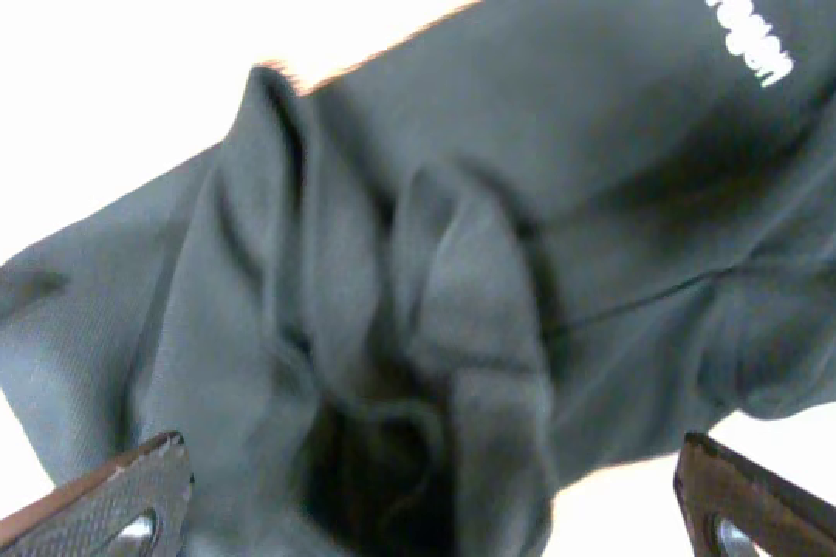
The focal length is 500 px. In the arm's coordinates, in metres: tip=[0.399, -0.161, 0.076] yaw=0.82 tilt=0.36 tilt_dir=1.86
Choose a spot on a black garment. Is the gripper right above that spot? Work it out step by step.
Black garment: pixel (531, 249)
Going straight down, the gripper lands at: (391, 345)
Gap right in the picture ≈ 0.051 m
Gap up in the picture ≈ 0.032 m
Picture right, in the arm's axes = (cos(yaw), sin(yaw)) = (cos(0.82), sin(0.82)) = (0.682, 0.731)
Picture up, in the arm's axes = (-sin(yaw), cos(yaw)) = (-0.731, 0.682)
Move = gap right × picture right + gap up × picture up = 0.051 × (0.682, 0.731) + 0.032 × (-0.731, 0.682) = (0.011, 0.059) m
New position = tip + move = (0.399, -0.161) + (0.011, 0.059) = (0.410, -0.102) m
Length of the move = √(0.011² + 0.059²) = 0.060 m
Lined up (within 0.02 m)? 0.060 ≥ 0.02, so no
